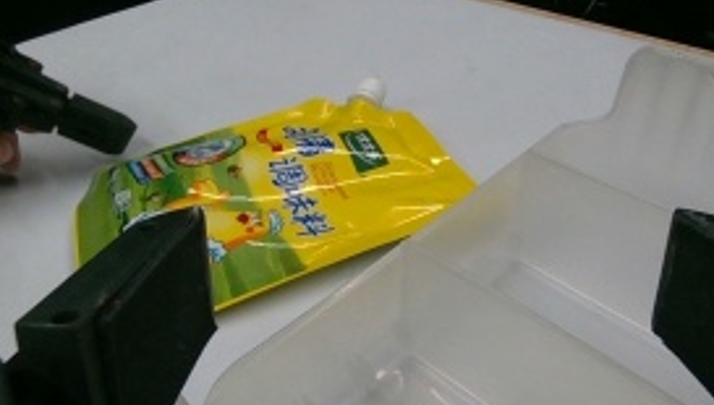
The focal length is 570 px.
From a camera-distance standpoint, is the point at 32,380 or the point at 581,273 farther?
the point at 581,273

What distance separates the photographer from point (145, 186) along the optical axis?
1.008ft

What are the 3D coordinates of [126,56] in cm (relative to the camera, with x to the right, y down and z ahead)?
(-20.0, -12.7, 50.7)

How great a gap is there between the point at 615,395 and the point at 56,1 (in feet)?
3.926

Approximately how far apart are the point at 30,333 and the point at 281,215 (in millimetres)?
225

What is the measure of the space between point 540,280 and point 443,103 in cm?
17.5

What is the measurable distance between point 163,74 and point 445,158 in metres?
0.268

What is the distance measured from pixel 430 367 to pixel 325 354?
0.051 meters

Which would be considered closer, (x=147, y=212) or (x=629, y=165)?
(x=629, y=165)

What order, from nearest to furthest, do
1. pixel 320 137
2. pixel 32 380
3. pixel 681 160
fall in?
pixel 32 380 → pixel 681 160 → pixel 320 137

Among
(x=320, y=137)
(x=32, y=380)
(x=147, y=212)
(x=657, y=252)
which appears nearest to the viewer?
(x=32, y=380)

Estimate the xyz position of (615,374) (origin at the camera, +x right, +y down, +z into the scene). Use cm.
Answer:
(6.9, 4.6, 14.7)

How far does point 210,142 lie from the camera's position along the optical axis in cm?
33.9

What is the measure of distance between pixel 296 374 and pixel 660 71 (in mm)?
189

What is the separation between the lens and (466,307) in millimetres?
184

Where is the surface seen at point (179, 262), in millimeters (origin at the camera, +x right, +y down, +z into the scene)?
(-26, 9, 85)

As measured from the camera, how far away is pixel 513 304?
0.167 metres

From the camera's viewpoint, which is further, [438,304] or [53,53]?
[53,53]

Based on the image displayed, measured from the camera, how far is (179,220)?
9.1 centimetres

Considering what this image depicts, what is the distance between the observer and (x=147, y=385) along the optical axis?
7.5cm

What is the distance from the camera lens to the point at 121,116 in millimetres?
360

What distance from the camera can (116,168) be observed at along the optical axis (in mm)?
331

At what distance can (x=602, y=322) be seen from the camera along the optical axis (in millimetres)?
237
